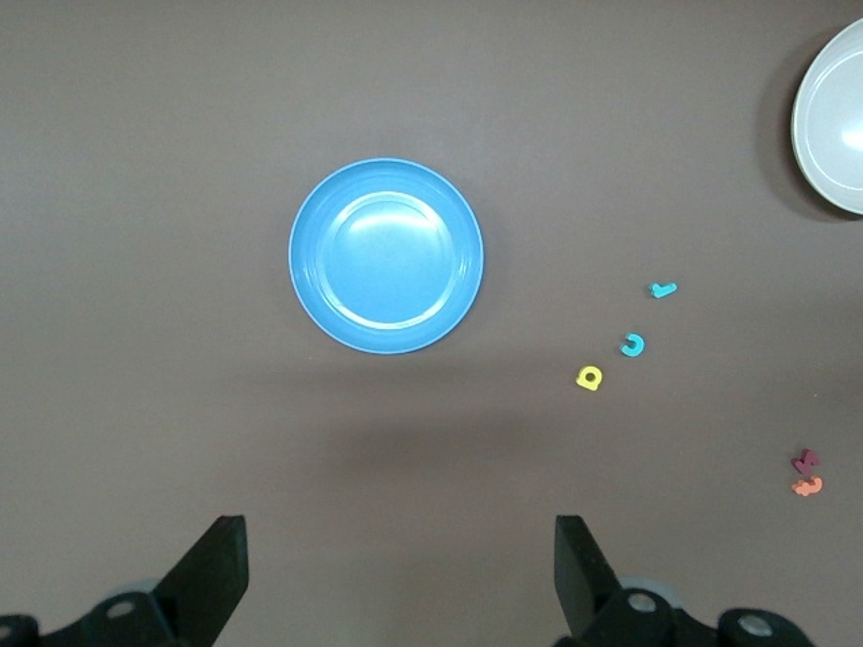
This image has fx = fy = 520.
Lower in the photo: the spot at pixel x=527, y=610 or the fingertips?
The spot at pixel x=527, y=610.
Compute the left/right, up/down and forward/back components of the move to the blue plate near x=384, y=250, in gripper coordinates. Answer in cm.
left 4.3; up 11.1; forward 39.4
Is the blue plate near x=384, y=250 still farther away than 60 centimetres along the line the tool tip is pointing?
No.
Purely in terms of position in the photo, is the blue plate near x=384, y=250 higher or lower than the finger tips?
Higher.
